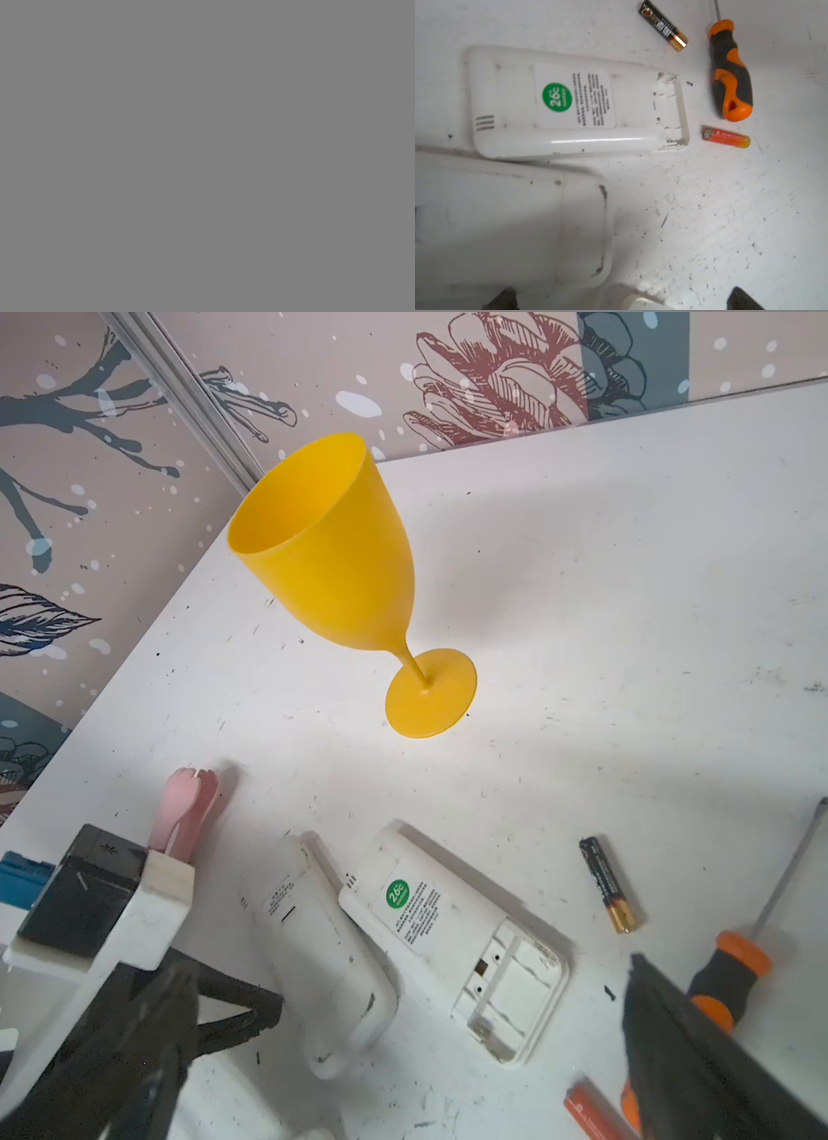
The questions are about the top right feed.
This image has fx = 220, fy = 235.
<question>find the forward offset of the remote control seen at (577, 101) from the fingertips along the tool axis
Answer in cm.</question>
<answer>About 6.0cm.</answer>
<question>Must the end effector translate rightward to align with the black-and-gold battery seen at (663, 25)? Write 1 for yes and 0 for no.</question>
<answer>1</answer>
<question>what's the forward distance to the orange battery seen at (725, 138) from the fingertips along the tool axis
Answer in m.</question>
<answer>About 0.102m.</answer>
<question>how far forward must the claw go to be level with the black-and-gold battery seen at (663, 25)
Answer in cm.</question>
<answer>About 13.1cm.</answer>
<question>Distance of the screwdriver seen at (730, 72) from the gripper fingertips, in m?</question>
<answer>About 0.167m.</answer>
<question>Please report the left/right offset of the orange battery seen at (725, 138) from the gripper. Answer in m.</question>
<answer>Right: 0.084m.</answer>
